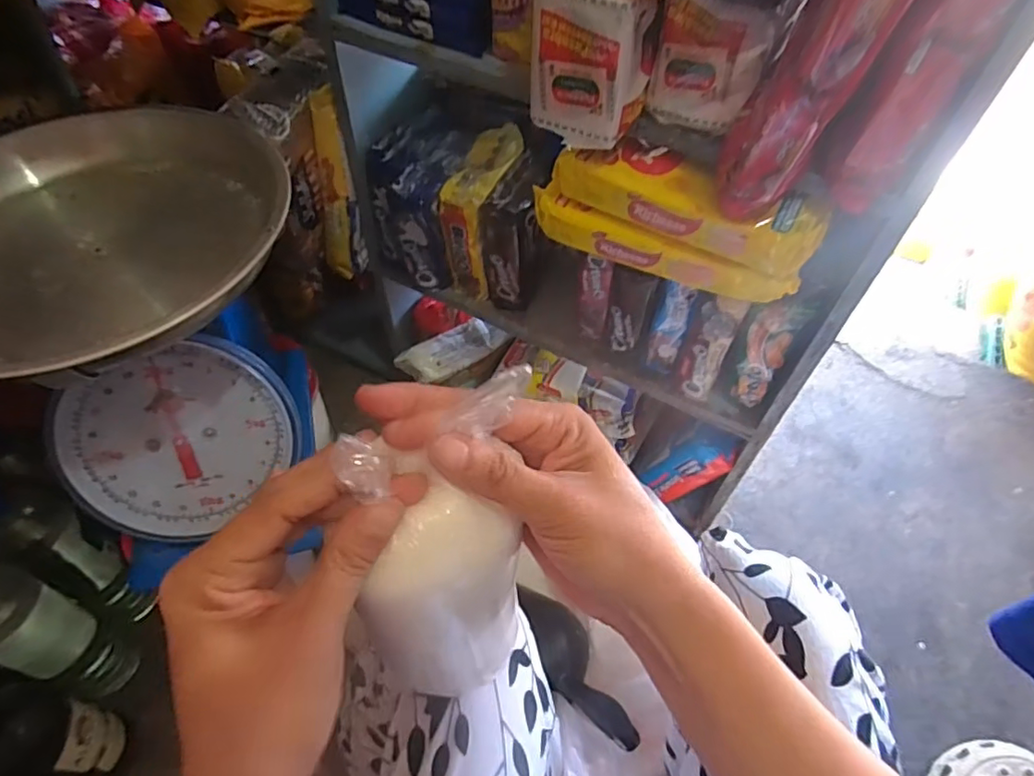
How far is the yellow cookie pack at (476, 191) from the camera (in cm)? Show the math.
Edges: (510, 122), (468, 295)
True size ~ 22.8 cm
Size in pixels = sqrt((510 - 468)**2 + (295 - 122)**2) = 178 px
Focal length ~ 580 px
Depth = focal length * true size / size in pixels = 580 * 22.8 / 178 = 74.3 cm
